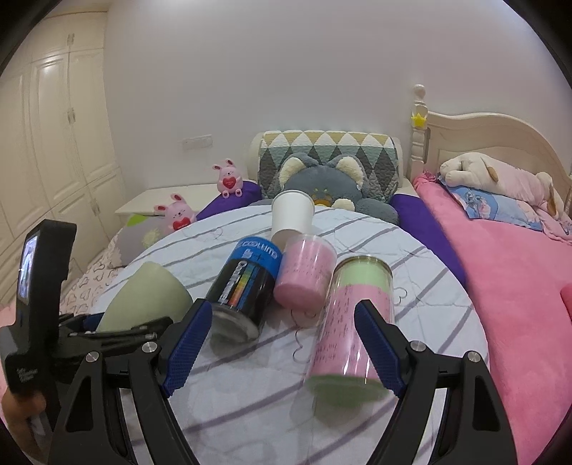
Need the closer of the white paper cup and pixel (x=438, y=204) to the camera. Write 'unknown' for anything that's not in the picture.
The white paper cup
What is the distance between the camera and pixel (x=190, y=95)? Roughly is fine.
101 cm
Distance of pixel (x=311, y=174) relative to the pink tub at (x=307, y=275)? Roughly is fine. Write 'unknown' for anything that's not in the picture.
70 cm
